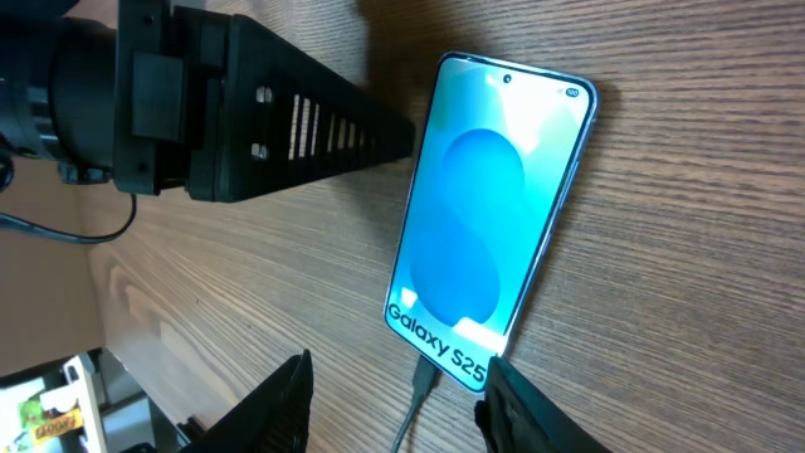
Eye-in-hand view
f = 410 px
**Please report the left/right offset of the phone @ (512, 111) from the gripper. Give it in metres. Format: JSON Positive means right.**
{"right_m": 0.044}

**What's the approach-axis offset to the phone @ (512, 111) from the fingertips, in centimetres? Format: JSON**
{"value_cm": 9.1}

